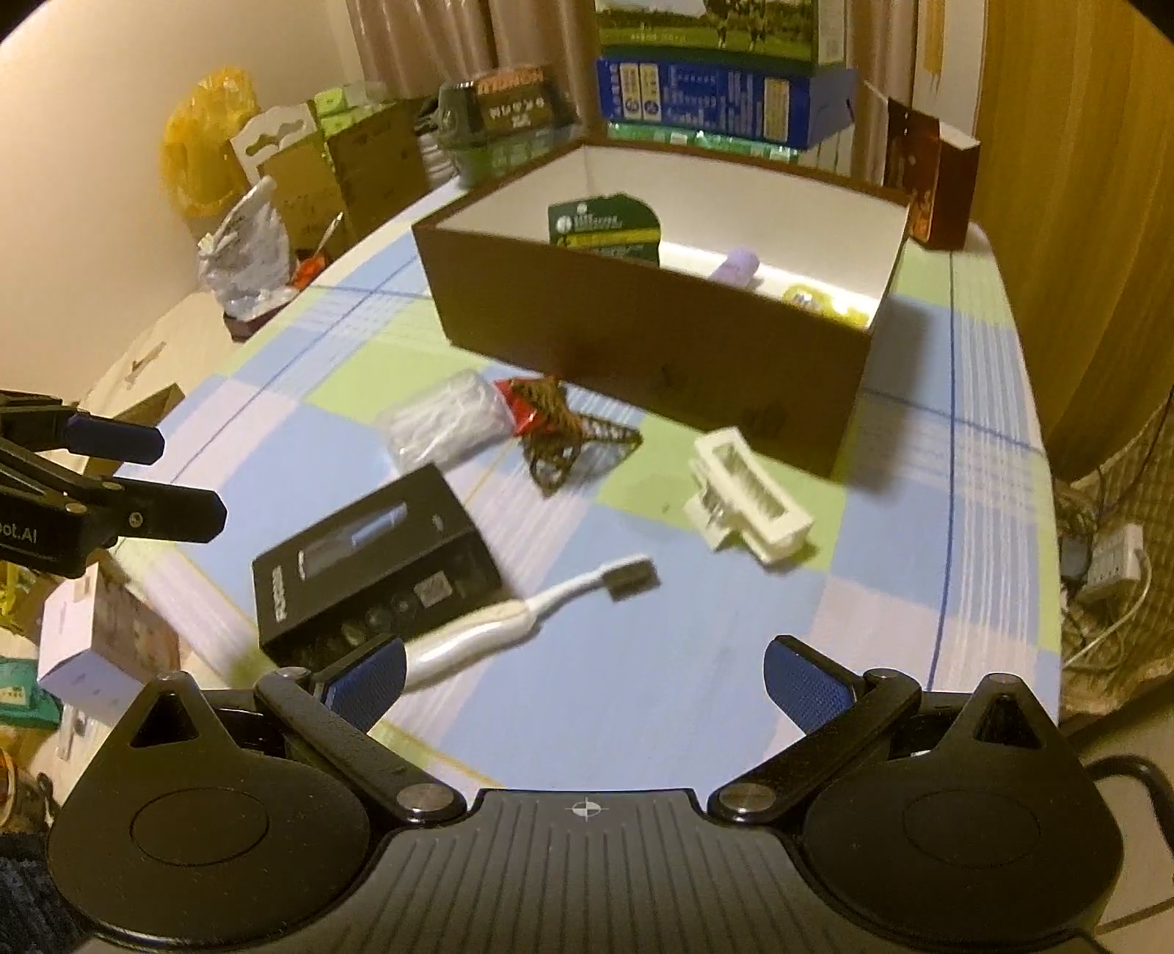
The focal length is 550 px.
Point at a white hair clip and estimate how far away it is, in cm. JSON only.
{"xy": [748, 500], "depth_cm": 29.1}
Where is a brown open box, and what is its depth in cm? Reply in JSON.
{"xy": [660, 344], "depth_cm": 32.7}
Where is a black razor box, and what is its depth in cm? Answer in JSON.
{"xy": [374, 565], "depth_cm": 25.0}
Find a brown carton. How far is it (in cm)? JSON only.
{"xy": [932, 183], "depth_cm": 43.6}
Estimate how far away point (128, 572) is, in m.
0.333
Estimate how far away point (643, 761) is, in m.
0.237
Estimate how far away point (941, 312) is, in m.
0.429
